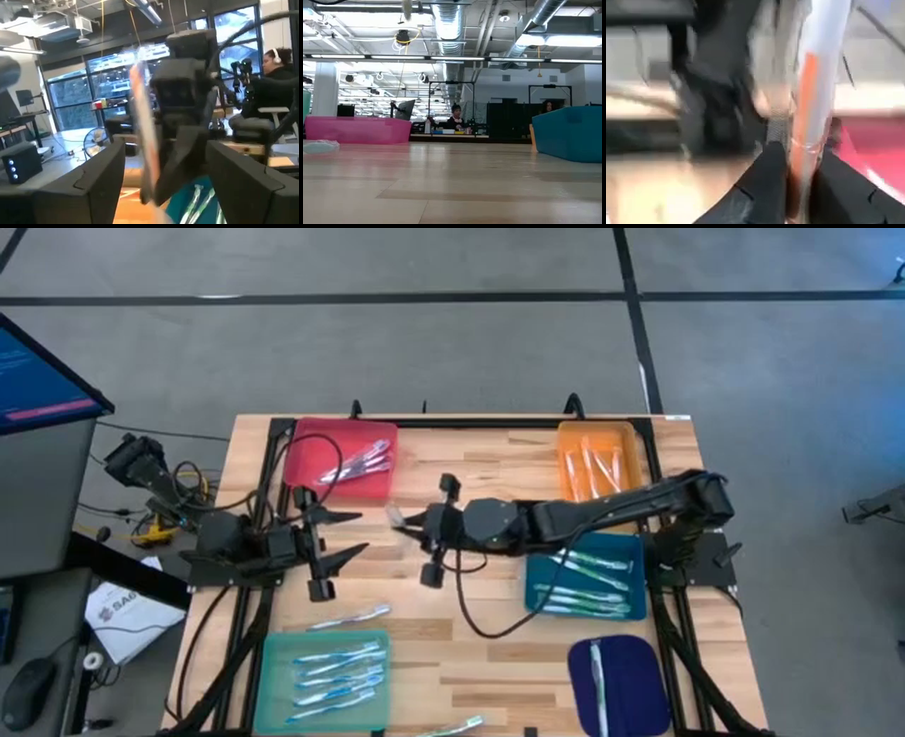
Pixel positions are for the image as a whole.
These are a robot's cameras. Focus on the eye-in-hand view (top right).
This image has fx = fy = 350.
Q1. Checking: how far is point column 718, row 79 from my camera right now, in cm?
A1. 44.7

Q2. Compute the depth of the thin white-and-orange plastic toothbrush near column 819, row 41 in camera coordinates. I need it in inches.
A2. 2.8

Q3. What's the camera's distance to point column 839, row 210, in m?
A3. 0.070

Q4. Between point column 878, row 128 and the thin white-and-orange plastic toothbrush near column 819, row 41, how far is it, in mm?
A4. 514

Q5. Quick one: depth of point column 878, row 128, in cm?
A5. 55.2

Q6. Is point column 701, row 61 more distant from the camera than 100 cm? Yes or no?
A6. No

